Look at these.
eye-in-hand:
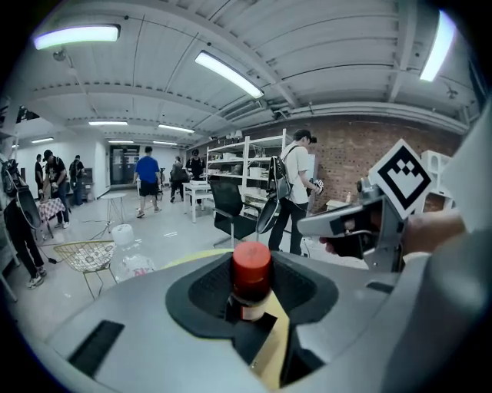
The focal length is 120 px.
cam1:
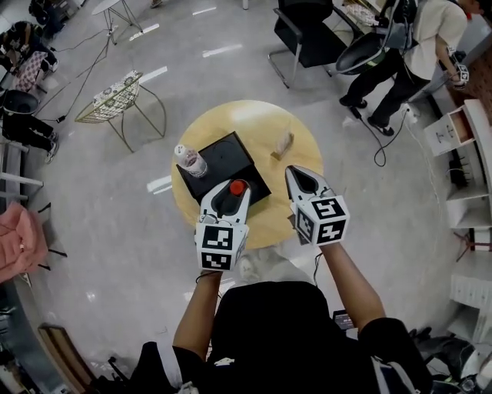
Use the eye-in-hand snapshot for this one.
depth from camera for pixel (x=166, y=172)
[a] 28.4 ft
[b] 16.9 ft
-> b
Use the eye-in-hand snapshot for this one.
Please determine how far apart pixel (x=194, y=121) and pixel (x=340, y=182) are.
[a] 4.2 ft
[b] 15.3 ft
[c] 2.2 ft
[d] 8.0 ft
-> b
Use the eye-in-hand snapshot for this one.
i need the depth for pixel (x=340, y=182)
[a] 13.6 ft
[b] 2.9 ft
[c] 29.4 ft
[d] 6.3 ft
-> d
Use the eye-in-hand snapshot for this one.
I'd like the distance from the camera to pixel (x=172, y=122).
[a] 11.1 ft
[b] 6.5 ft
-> a
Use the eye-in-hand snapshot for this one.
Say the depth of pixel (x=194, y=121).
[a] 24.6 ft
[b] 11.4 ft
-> b
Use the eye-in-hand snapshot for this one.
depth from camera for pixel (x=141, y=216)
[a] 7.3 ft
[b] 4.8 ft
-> a
